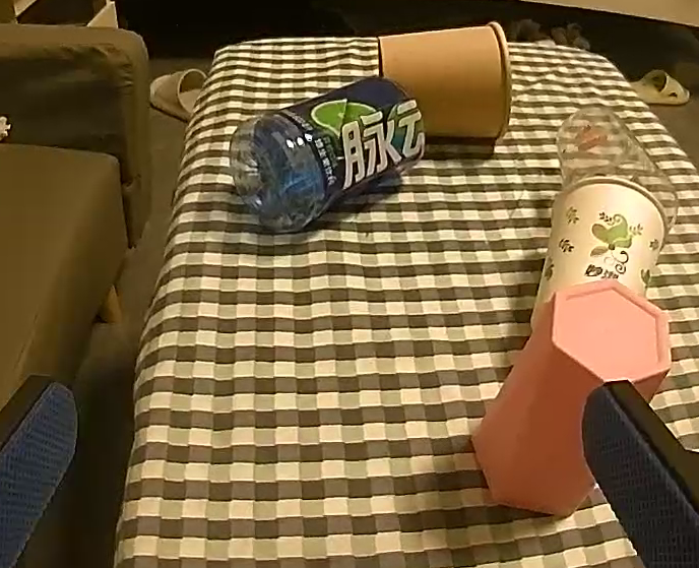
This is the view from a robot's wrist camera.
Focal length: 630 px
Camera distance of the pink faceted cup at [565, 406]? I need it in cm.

21.9 centimeters

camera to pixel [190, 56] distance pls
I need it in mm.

1569 millimeters

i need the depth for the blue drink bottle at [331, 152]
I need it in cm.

35.0 centimeters

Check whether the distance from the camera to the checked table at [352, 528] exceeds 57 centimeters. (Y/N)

N

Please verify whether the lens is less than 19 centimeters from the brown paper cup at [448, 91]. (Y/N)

N

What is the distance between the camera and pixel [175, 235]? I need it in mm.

374 millimeters

